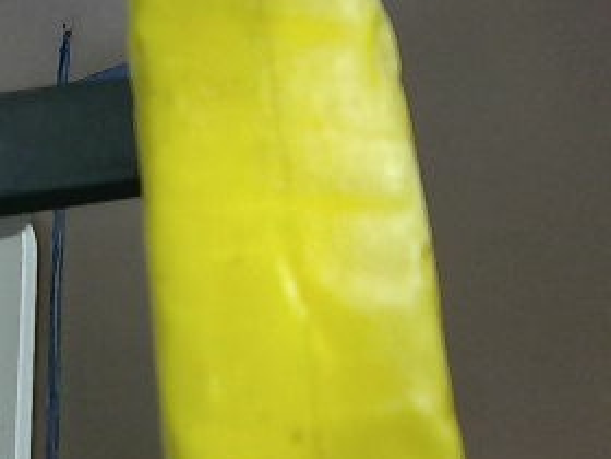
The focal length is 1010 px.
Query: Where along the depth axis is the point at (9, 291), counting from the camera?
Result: 0.546 meters
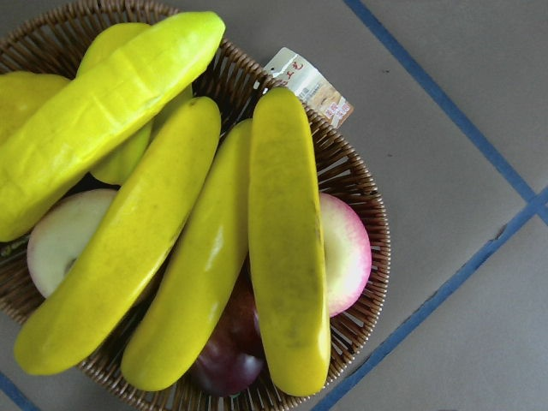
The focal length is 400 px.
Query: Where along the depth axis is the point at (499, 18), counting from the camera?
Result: 0.306 meters
